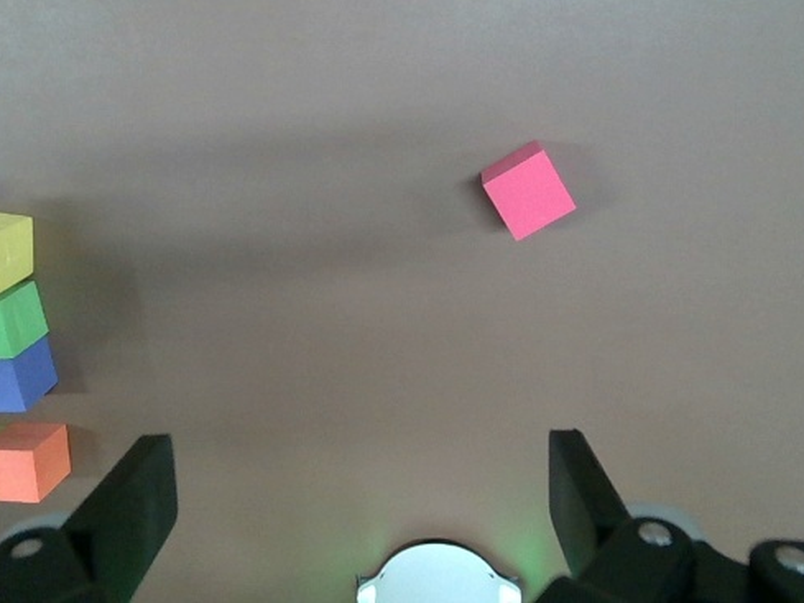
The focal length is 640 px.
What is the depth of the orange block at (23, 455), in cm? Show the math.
Physical span: about 8.0 cm
Edge pixels: (23, 424), (23, 501)
Apparent span = 501 - 424 = 77 px
Distance from the camera = focal length * physical span / apparent span = 640 * 8.0 / 77 = 66.5 cm
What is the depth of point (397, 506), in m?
0.708
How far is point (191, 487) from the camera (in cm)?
72.2
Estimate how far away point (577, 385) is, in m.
0.653
